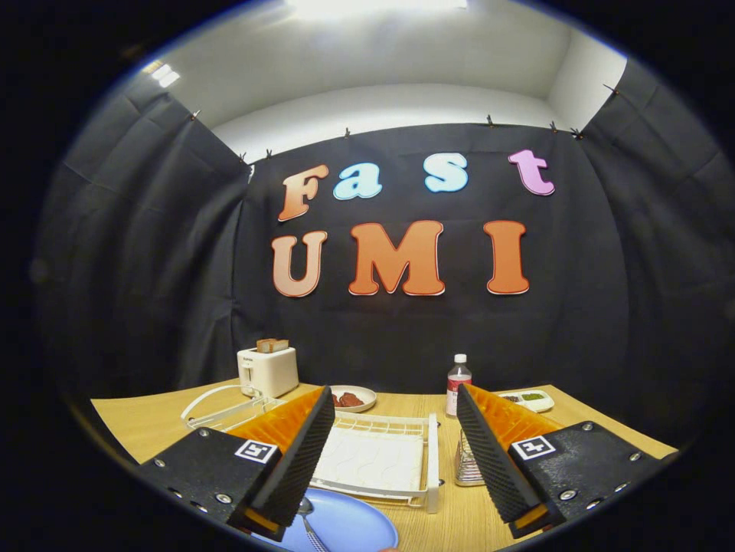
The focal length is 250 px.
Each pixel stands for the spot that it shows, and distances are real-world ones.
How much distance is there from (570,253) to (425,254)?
22.59 inches

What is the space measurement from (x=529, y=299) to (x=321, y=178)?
107.0 centimetres

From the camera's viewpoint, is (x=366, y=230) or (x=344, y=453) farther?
(x=366, y=230)

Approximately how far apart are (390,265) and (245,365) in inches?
24.22

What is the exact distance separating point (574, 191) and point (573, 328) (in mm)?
673

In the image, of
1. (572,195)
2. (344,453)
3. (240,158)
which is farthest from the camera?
(240,158)

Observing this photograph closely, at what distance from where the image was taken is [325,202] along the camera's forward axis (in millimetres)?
1066

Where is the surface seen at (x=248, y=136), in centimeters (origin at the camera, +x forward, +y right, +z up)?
(144.9, -92.7, 120.5)

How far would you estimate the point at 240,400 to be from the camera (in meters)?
0.568

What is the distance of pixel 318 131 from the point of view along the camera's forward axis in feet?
4.111

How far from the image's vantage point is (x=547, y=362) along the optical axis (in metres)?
0.655

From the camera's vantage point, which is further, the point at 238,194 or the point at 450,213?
the point at 238,194

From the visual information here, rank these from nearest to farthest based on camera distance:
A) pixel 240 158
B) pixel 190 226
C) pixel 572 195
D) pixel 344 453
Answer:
pixel 344 453 → pixel 572 195 → pixel 190 226 → pixel 240 158

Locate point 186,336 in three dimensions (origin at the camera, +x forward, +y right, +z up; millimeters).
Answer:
(857, -803, -288)

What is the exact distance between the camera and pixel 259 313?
3.397 ft

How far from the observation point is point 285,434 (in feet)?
0.274

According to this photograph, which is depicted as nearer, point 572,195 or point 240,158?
point 572,195

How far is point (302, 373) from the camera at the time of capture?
0.913 m

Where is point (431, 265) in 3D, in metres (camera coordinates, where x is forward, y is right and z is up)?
(0.861, 0.224, 0.043)

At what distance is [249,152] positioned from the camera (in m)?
1.364

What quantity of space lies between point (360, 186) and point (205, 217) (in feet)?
2.477

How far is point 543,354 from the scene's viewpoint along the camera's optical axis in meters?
0.668

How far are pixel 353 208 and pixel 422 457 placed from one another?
38.88 inches
